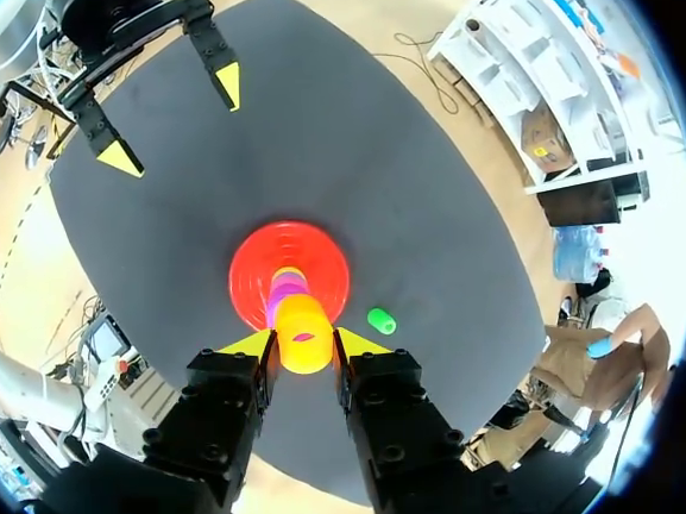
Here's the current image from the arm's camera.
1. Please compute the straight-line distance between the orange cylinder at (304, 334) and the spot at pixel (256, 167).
310mm
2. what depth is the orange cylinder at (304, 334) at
98mm
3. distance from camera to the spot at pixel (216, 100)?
312mm
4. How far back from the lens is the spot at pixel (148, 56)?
800mm
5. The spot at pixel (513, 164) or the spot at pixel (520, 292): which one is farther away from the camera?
the spot at pixel (513, 164)
